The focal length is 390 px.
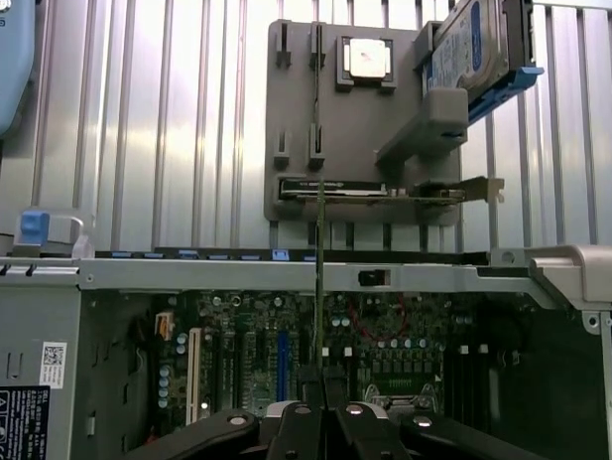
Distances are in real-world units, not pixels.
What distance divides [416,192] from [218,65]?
9.83 inches

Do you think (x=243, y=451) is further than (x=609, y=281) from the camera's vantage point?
No

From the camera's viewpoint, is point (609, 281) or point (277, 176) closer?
point (609, 281)

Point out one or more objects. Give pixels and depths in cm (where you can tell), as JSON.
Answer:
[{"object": "ram", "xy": [318, 268]}, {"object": "motherboard", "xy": [242, 356], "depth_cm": 36.9}]

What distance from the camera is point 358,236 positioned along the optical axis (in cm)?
41.2

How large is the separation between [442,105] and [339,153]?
0.473ft

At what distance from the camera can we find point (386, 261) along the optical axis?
1.273ft

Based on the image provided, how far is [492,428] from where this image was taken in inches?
15.02

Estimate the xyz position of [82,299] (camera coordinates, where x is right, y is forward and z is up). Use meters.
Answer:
(-0.131, 0.225, -0.041)

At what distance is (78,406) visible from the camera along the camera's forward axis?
225mm

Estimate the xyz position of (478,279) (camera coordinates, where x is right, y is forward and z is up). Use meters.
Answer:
(0.115, 0.261, -0.033)

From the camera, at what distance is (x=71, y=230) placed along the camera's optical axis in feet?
0.87

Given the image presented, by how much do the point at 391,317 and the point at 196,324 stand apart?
0.19 m

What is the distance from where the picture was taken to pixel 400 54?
43.1 cm

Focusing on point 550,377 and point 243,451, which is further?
point 550,377

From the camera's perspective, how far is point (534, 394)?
0.33 m

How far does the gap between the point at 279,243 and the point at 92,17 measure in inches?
12.25

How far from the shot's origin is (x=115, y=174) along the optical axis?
1.285 ft
